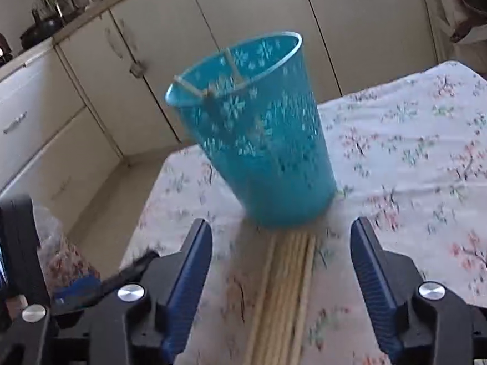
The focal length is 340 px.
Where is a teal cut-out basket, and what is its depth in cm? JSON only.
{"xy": [246, 104], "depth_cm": 24.6}
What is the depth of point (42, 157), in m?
1.130
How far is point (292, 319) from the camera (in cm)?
23.9
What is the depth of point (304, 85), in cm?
27.7
